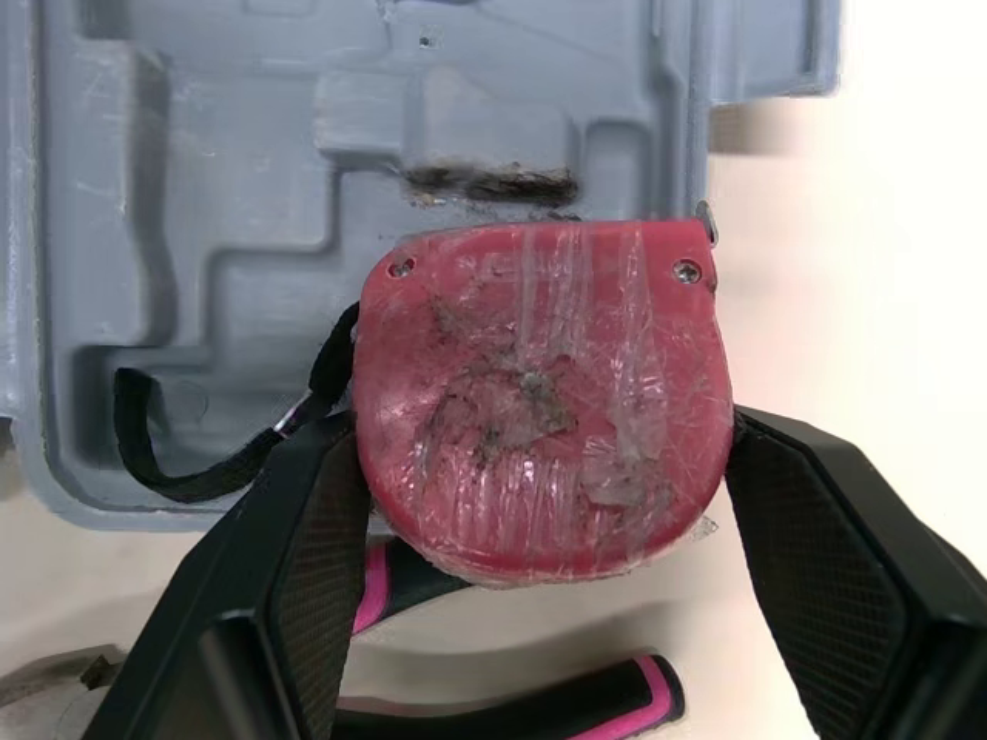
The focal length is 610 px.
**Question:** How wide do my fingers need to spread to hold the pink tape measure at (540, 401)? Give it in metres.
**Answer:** Maybe 0.054 m.

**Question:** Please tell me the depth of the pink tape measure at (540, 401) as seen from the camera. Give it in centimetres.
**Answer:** It's roughly 8.5 cm from the lens.

